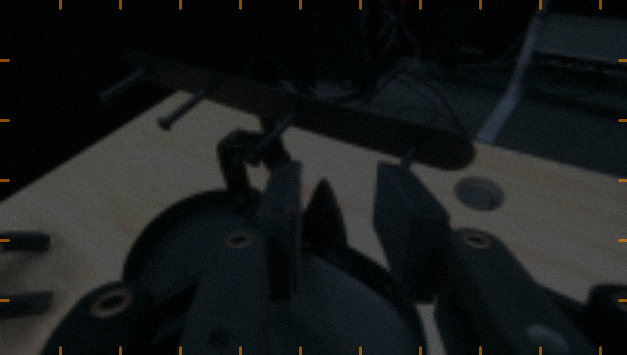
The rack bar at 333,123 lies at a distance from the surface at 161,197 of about 32.2cm.
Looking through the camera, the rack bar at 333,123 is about 16.8cm away.
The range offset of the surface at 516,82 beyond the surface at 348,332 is 108.4cm.
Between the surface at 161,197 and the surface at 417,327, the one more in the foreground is the surface at 417,327.
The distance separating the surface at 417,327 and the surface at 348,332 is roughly 5.6cm.
